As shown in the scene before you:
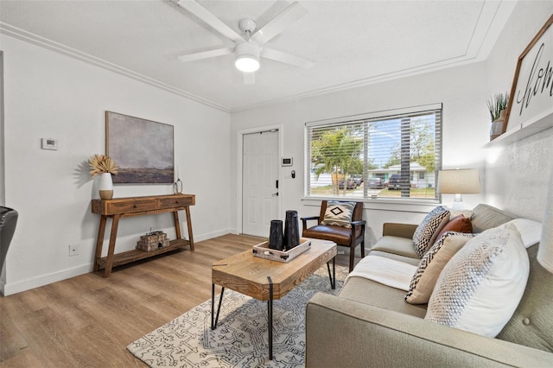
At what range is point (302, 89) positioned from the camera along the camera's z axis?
371cm

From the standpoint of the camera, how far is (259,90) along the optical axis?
12.4ft

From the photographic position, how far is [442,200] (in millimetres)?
3000

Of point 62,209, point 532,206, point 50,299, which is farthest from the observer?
point 62,209

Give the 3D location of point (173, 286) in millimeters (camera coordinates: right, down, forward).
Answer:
(-1065, 1056, 2461)

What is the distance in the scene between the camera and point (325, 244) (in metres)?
2.25

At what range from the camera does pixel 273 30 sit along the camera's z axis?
6.28 feet

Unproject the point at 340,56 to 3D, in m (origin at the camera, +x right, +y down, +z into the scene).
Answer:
(0.74, -1.46, 2.73)

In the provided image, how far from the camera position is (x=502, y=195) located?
6.77ft

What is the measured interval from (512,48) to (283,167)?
2.99 metres

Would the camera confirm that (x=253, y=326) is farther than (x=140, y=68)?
No

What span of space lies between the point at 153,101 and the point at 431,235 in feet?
12.6

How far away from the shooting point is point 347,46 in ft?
8.27

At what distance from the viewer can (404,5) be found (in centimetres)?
194

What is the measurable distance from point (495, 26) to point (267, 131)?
3177 millimetres

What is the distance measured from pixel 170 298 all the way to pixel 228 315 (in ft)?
2.16

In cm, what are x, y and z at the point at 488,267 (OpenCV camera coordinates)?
(71, 28, 80)

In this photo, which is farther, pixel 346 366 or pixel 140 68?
pixel 140 68

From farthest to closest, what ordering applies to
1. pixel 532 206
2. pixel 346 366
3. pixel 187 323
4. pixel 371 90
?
1. pixel 371 90
2. pixel 187 323
3. pixel 532 206
4. pixel 346 366

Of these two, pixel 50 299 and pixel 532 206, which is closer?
pixel 532 206

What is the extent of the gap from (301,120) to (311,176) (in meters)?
0.96

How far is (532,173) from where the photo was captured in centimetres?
151

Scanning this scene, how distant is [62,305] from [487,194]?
430cm
